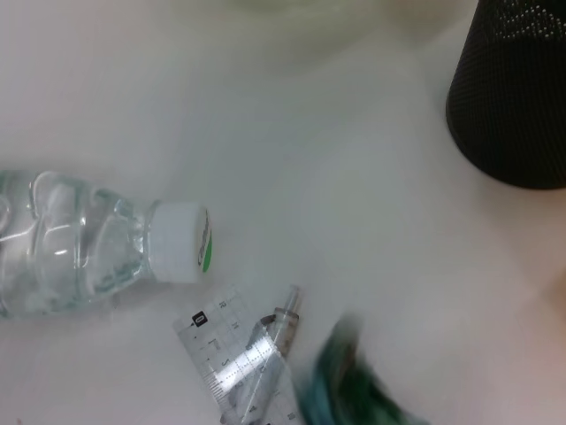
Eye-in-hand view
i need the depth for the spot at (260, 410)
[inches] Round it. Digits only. 8
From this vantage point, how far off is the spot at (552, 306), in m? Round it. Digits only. 0.22
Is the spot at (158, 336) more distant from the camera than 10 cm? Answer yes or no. yes
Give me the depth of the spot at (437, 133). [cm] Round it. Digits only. 26
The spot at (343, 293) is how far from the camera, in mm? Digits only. 229
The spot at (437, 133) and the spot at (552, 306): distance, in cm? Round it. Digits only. 9
